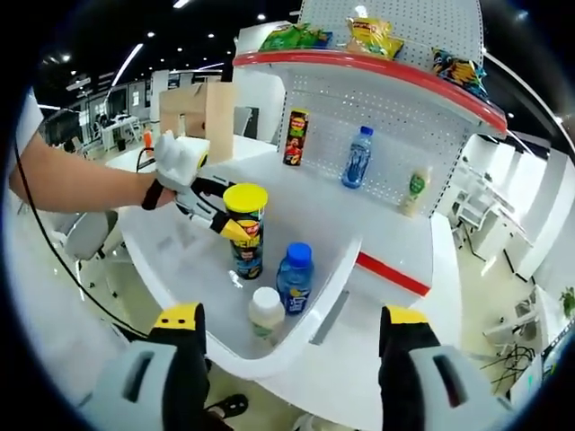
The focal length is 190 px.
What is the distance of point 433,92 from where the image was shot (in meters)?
0.21

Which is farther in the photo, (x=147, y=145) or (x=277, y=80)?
(x=277, y=80)

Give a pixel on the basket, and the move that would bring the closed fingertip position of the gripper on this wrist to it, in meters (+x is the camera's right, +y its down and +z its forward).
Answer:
[328, 310], offset (0.026, 0.055, 0.072)

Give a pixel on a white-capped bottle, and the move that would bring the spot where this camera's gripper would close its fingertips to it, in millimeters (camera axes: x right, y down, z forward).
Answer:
(266,314), offset (-55, 87, 116)

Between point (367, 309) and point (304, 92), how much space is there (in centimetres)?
76.8

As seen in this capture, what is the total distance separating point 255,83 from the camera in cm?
259.7

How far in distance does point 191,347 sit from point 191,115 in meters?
1.17

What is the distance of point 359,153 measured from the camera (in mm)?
539

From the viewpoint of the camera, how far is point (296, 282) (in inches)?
11.91

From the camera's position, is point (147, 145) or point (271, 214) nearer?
point (271, 214)

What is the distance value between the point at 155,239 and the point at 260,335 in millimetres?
329

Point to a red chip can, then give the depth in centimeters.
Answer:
(296, 136), 61.2 centimeters

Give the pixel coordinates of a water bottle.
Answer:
[357,169]

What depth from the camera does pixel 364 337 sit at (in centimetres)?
36.2

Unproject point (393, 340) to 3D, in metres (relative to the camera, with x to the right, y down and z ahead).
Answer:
(0.044, 0.058, 0.065)

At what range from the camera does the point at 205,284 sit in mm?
427

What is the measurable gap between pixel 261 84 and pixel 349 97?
2.78 metres

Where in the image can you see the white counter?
(386,238)

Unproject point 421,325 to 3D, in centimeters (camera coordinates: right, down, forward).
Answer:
(6.4, 5.6, 6.9)

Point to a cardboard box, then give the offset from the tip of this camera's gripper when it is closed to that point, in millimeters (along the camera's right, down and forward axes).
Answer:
(202, 117), offset (-510, -580, 689)

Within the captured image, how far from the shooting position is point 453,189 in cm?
179.2

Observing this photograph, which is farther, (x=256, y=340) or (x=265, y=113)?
(x=265, y=113)

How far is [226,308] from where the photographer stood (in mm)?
388
